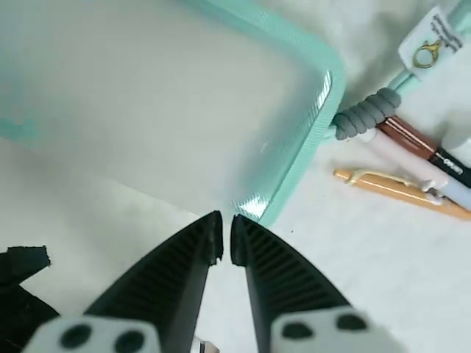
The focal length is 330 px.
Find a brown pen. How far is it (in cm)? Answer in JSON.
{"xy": [416, 143], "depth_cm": 20.9}
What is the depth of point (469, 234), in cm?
25.3
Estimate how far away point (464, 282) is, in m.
0.273
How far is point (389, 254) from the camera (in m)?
0.258
